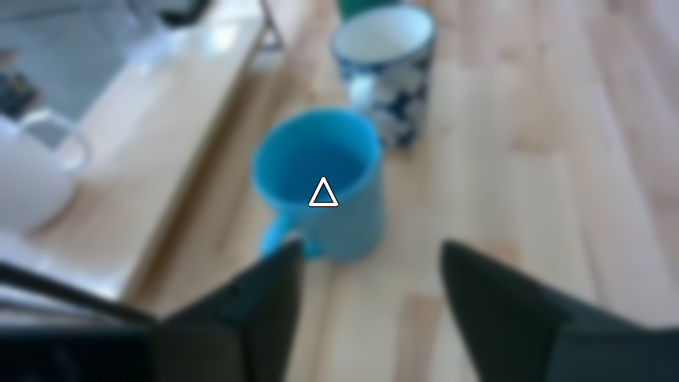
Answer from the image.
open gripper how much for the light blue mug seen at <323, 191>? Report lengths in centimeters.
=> about 8.6cm
